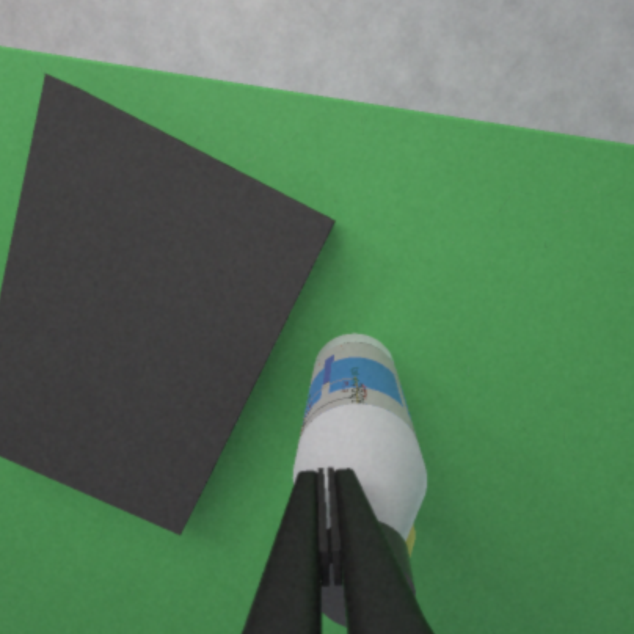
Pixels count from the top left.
Q: Which lies at a shorter distance from the camera: the box located at (135, 308) or the bottle located at (363, 441)? Tell me briefly.
A: That would be the bottle.
Q: What's the distance from my viewpoint to the surface at (68, 156) (centimetres)? Tell me briefly.
A: The camera is 19.4 cm from the surface at (68, 156).
Q: Does the surface at (198, 173) lie beyond 40 cm of the camera? (yes/no)
A: No.
Q: Find which of the surface at (564, 303) and the surface at (488, 584) lies farther from the camera. Tell me briefly.
A: That's the surface at (488, 584).
Q: How much distance separates the camera from the surface at (69, 127) (centimetres)? Tell me briefly.
A: About 19.0 cm from the camera.
Q: How much further from the camera does the surface at (608, 38) appear to be than the surface at (24, 143) (centimetres)? Tell me briefly.
A: By about 52.3 cm.
